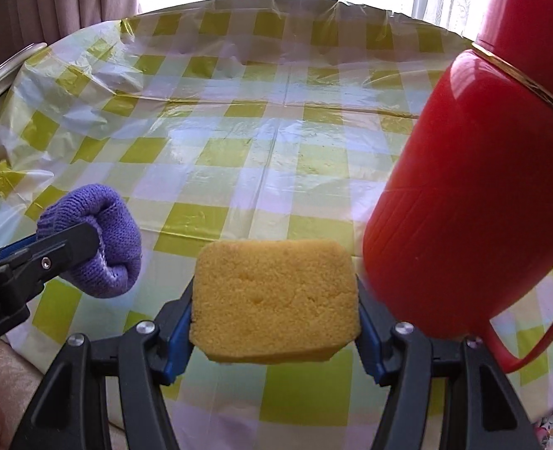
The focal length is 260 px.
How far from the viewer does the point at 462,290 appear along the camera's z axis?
104 millimetres

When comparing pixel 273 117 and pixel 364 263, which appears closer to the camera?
pixel 364 263

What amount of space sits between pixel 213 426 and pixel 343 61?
532 millimetres

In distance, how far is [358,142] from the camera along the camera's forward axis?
29.3cm

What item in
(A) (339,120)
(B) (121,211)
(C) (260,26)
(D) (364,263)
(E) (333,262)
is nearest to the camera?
(E) (333,262)

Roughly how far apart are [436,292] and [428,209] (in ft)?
0.157

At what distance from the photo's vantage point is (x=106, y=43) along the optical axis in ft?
1.095

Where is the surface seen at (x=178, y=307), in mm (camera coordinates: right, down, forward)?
(-36, 31, 87)

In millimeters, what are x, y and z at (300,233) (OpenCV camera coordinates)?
(20, 7, 211)

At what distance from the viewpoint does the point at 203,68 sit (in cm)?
38.9

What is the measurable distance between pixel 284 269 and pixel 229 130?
260 millimetres

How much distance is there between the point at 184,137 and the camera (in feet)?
0.994

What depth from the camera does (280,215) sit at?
0.223 meters

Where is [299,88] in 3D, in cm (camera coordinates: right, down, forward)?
(3.8, -22.0, 37.3)

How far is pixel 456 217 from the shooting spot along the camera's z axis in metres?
0.093

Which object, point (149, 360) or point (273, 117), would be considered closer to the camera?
point (149, 360)

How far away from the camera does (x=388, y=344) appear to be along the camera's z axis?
2.77 inches

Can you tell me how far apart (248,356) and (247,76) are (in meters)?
0.437

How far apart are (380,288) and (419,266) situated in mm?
48

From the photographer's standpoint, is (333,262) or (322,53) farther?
(322,53)

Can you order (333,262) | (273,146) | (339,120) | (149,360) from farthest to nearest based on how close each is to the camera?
1. (339,120)
2. (273,146)
3. (333,262)
4. (149,360)

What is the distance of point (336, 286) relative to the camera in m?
0.091

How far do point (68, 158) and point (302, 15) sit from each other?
0.477 m
